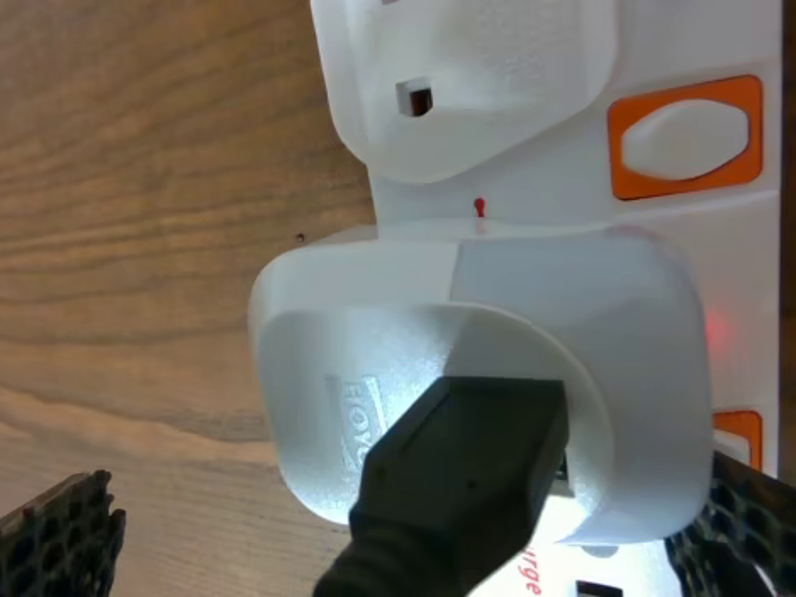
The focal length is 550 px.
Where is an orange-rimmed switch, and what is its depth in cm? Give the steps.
Pixel: (683, 139)
Endpoints: (680, 87), (694, 190)
Size in the image = √((694 − 680)² + (190 − 87)²) = 104 px
Physical size ≈ 1.5 cm
Depth = focal length × physical size / size in the image = 550 × 1.5 / 104 = 7.9 cm
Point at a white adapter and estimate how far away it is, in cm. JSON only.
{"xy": [369, 365], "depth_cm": 7.6}
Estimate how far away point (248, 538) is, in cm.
19.4
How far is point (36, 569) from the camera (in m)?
0.07
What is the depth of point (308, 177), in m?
0.14
